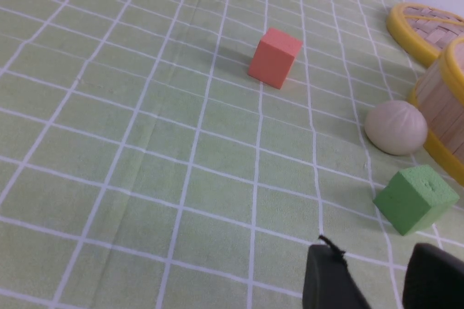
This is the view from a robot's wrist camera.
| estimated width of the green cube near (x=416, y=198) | 0.050 metres |
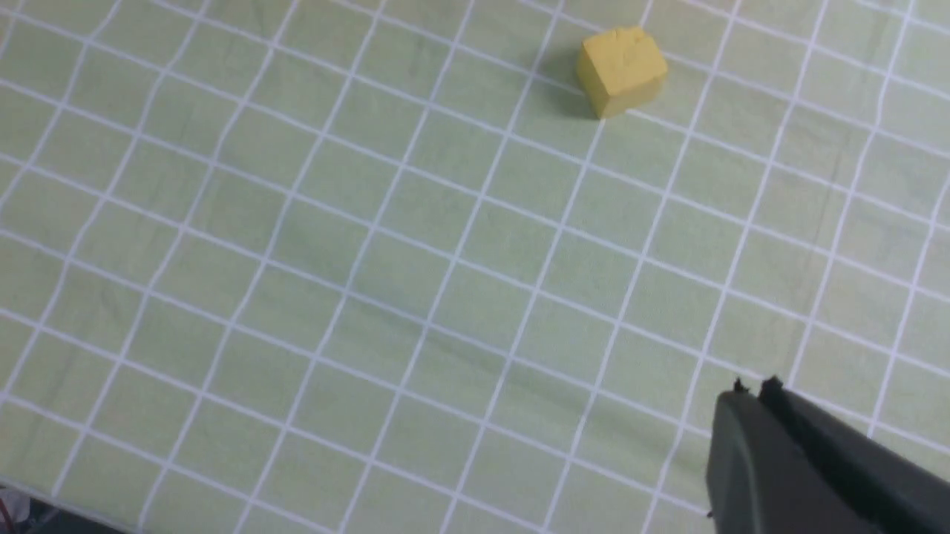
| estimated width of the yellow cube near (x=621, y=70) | 0.046 metres |
